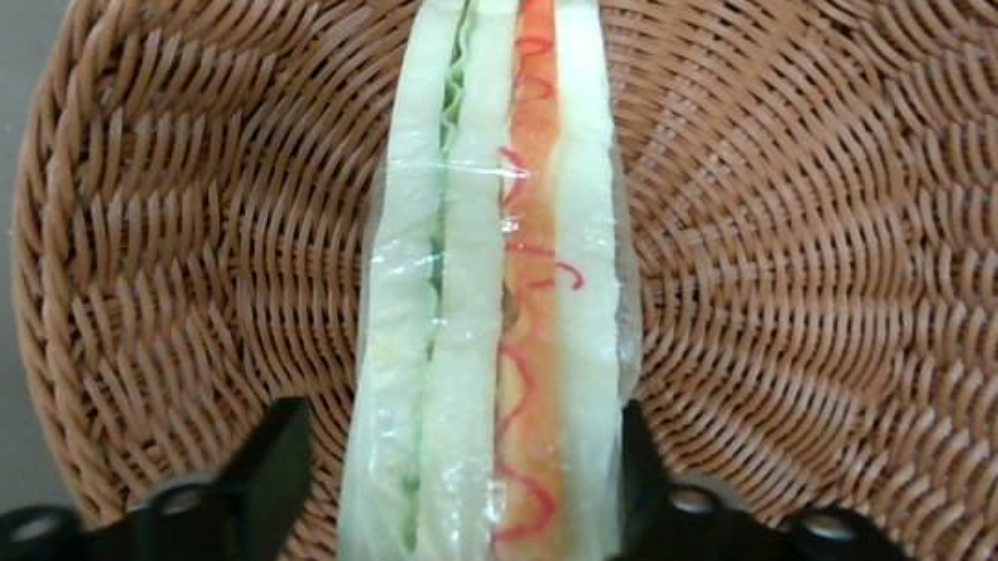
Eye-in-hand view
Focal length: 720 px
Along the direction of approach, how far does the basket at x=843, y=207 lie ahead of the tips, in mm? Still 55 millimetres.
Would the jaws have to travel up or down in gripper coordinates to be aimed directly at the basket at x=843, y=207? You'd move up.
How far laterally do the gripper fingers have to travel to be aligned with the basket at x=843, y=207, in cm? That's 11.0 centimetres to the right.
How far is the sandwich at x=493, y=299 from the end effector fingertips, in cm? The sandwich at x=493, y=299 is 4.3 centimetres away.
